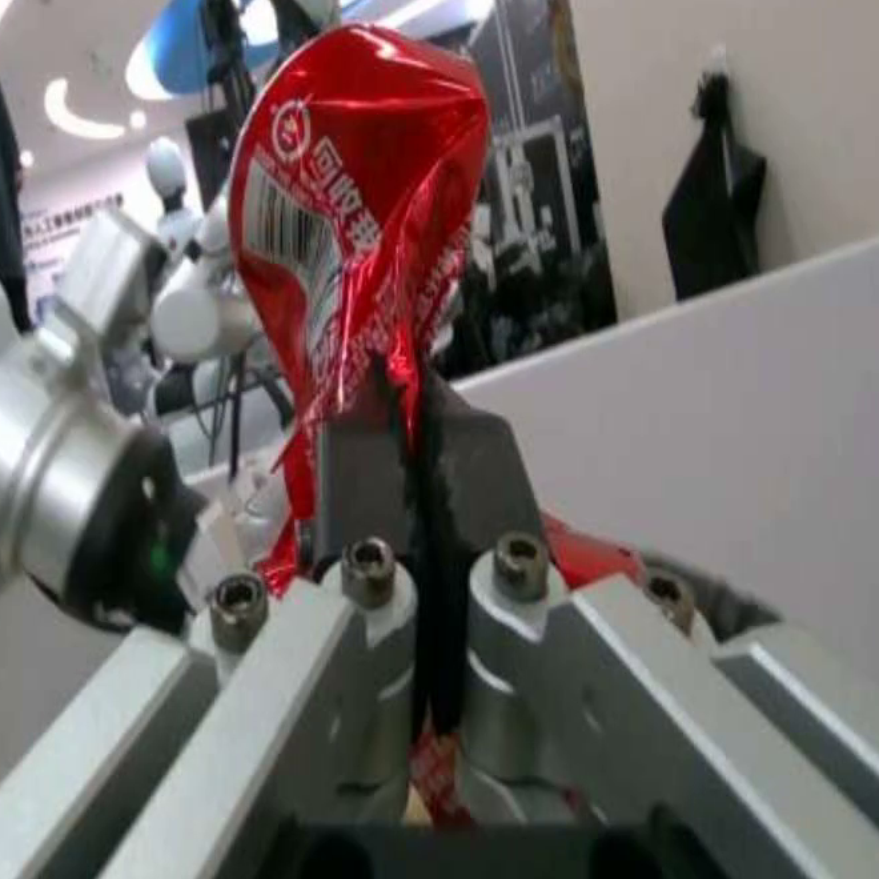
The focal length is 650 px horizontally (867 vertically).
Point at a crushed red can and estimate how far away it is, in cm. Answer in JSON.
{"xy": [357, 167], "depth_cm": 13.4}
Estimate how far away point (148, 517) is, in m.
0.27
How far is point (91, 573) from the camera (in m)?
0.26
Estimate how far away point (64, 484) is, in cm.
26.2
